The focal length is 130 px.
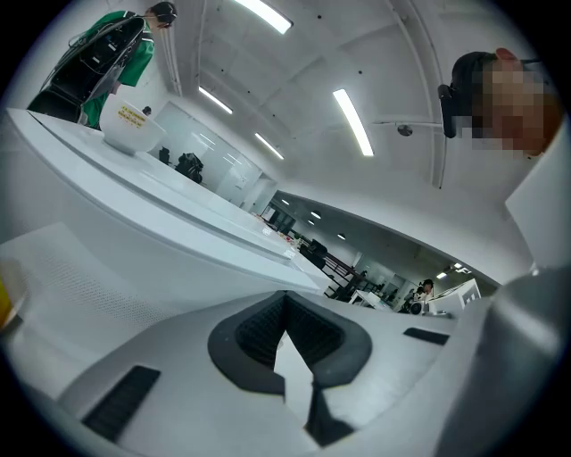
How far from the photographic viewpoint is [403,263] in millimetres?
3478

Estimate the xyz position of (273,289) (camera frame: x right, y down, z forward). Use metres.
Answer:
(-0.010, 0.057, 0.111)

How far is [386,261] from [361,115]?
4.319 m

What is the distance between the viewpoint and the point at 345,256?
4377mm

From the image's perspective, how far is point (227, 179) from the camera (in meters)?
4.624

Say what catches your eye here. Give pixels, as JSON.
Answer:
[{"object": "white bowl", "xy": [132, 132]}, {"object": "microwave", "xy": [134, 241]}]

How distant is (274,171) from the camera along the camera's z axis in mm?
5415

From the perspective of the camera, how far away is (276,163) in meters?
5.331

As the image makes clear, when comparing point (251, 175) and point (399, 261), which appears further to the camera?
point (251, 175)

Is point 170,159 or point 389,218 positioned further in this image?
point 170,159

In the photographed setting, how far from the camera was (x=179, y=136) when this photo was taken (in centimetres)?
322.9

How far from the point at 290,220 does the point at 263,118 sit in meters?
3.840

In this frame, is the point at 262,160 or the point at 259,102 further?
the point at 262,160

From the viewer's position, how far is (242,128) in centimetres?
421.5

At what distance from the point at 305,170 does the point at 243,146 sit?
8.184 ft

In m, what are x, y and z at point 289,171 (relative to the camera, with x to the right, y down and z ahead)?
(0.214, -2.198, 5.281)

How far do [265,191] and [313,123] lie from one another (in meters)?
3.130

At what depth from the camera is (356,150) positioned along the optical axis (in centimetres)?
296.4
